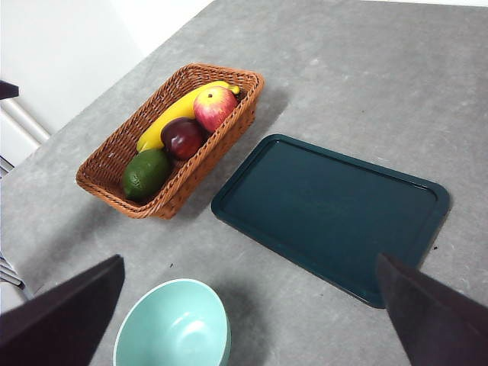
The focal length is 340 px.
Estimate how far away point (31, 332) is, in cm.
7.8
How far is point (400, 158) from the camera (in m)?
0.446
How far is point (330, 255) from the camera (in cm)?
39.1
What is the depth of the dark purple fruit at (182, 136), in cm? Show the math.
Physical size ≈ 6.3 cm
Edge pixels: (168, 151), (197, 122)
Size in pixels = sqrt((197 - 168)^2 + (151 - 122)^2) = 41 px
Depth = focal length * physical size / size in pixels = 340 * 6.3 / 41 = 52.2 cm
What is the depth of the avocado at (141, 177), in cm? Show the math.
Physical size ≈ 8.4 cm
Edge pixels: (125, 194), (165, 153)
Size in pixels = sqrt((165 - 125)^2 + (194 - 153)^2) = 57 px
Depth = focal length * physical size / size in pixels = 340 * 8.4 / 57 = 50.1 cm
